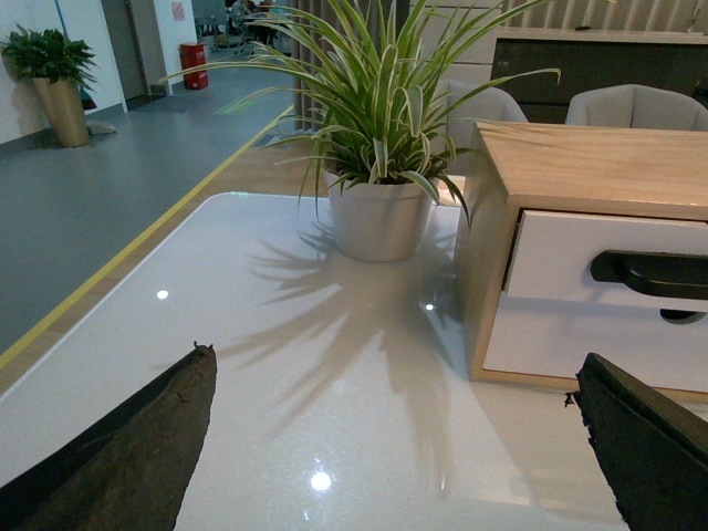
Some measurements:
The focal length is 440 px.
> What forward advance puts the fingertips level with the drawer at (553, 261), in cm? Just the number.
23.9
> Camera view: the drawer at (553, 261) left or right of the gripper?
right
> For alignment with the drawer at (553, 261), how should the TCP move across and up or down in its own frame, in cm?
15.5 to the right, 10.4 down
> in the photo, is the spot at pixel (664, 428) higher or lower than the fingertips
lower
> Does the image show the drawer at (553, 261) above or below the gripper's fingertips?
above
